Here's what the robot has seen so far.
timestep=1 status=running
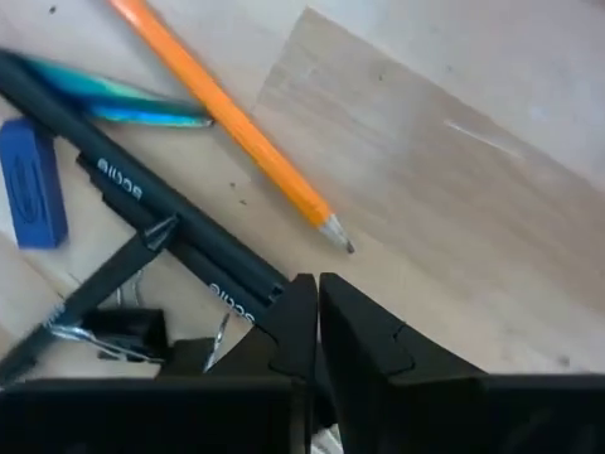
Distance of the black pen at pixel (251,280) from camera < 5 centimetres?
nope
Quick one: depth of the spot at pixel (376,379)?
6.6 centimetres or so.
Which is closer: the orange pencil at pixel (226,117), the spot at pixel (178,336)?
The orange pencil at pixel (226,117) sits closer.
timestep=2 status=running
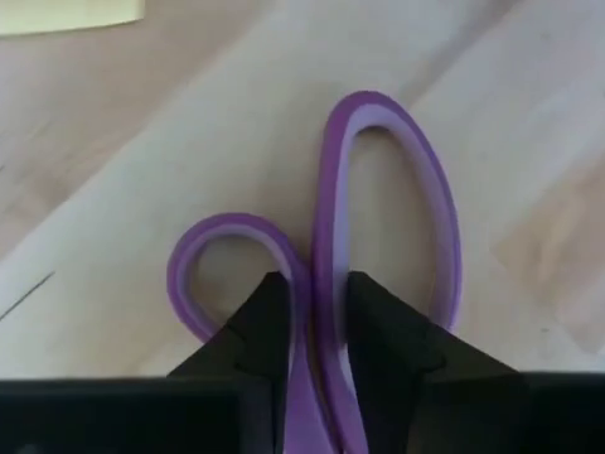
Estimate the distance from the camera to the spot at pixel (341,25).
The spot at pixel (341,25) sits about 10.1 centimetres away.
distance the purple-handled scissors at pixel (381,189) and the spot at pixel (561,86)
Close to 5.4 centimetres.
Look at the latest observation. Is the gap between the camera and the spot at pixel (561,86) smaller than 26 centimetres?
yep
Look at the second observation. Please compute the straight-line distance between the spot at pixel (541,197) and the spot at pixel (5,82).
Close to 13.5 centimetres.
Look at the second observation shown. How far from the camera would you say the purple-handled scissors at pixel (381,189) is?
It's about 10.3 centimetres away.
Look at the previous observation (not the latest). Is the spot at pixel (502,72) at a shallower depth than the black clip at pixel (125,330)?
yep
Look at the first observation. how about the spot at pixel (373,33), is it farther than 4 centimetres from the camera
yep
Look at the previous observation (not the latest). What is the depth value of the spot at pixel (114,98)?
13.1 centimetres from the camera.
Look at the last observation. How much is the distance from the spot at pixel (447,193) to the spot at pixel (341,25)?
Just about 4.9 centimetres.
